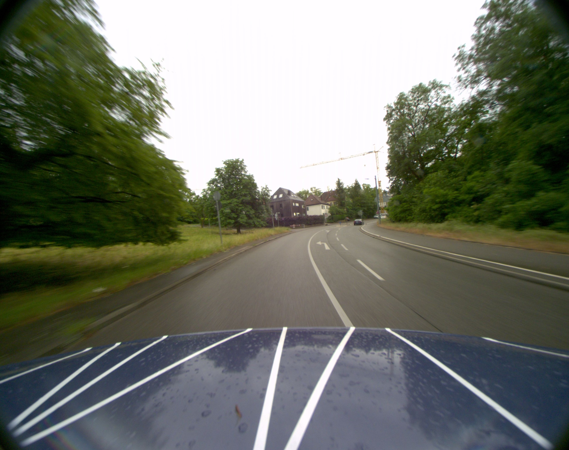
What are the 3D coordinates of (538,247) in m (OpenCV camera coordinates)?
(9.41, 0.76, 7.43)

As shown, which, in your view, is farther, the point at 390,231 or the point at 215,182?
the point at 215,182

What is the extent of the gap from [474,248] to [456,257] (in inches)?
83.5

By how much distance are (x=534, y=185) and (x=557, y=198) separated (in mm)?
1802

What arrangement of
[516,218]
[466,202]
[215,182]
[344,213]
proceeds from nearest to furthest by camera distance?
[516,218], [466,202], [215,182], [344,213]

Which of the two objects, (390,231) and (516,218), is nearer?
(516,218)

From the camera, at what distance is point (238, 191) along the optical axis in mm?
33716

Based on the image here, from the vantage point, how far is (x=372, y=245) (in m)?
13.7

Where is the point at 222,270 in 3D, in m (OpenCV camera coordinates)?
(-2.43, 1.65, 7.66)

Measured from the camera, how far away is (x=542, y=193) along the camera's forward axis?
10368 mm

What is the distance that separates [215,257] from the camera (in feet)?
33.9

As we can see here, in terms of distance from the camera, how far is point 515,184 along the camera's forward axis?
1079 centimetres

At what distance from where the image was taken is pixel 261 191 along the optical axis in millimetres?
36657

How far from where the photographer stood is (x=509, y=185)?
12478mm

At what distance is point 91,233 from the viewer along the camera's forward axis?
6.63 metres

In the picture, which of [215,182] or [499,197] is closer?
[499,197]

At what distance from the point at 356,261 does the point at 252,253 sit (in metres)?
6.21

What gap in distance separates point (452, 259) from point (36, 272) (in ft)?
58.3

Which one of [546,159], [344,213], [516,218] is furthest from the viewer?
[344,213]

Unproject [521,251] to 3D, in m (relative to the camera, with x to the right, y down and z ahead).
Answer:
(9.07, 0.93, 7.70)

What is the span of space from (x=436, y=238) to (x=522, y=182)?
4.82 metres

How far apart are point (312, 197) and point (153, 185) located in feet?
224

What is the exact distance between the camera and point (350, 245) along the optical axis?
13.9 metres
